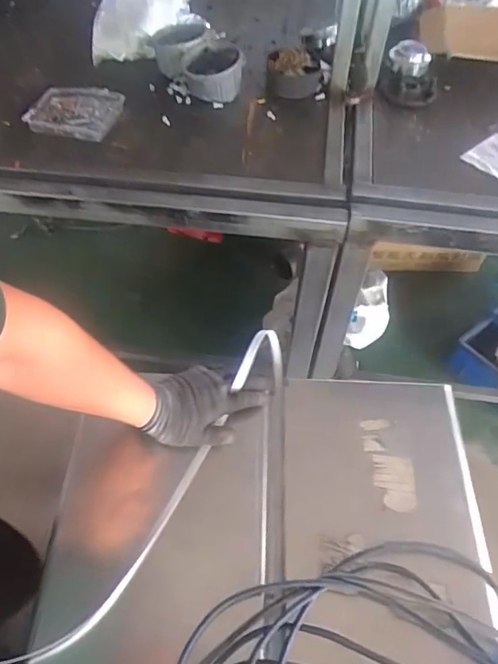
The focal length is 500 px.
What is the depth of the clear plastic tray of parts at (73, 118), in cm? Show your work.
Endpoints: (32, 105), (118, 118)
Real size ≈ 18.4 cm
Size in the image = √((118 - 32)² + (118 - 105)²) = 87 px
Depth = focal length · real size / size in the image = 500 · 18.4 / 87 = 105.7 cm
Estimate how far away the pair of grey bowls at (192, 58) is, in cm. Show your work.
Endpoints: (154, 34), (239, 93)
Real size ≈ 23.6 cm
Size in the image = √((239 - 154)² + (93 - 34)²) = 103 px
Depth = focal length · real size / size in the image = 500 · 23.6 / 103 = 114.6 cm
